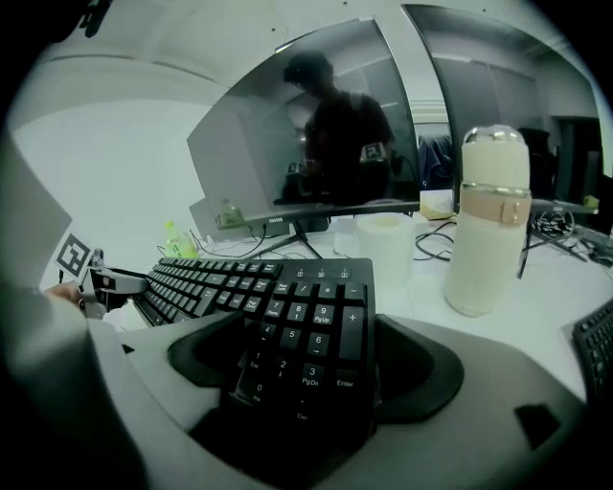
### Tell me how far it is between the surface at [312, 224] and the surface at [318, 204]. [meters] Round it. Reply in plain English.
Looks like 0.19 m.

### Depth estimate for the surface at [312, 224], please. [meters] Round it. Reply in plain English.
Estimated at 0.47 m.

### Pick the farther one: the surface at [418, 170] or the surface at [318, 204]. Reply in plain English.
Farther: the surface at [318, 204]

